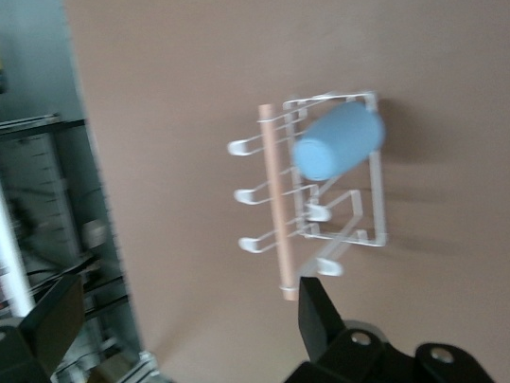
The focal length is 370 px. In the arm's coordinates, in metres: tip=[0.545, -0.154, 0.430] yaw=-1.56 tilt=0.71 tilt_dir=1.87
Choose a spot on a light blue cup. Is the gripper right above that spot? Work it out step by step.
Light blue cup: pixel (342, 138)
Going straight down, the gripper lands at: (410, 133)
Offset right in the image ≈ -0.045 m
Offset up in the image ≈ 0.011 m
Image right, in the arm's axes = (cos(yaw), sin(yaw)) = (cos(-1.56), sin(-1.56)) = (0.011, -1.000)
Image up, in the arm's axes = (-sin(yaw), cos(yaw)) = (1.000, 0.011)
Move = offset right × image right + offset up × image up = -0.045 × (0.011, -1.000) + 0.011 × (1.000, 0.011) = (0.011, 0.045) m
New position = tip + move = (0.545, -0.154) + (0.011, 0.045) = (0.556, -0.109) m
Length of the move = √(0.011² + 0.045²) = 0.046 m
Lined up (within 0.02 m)? 0.046 ≥ 0.02, so no
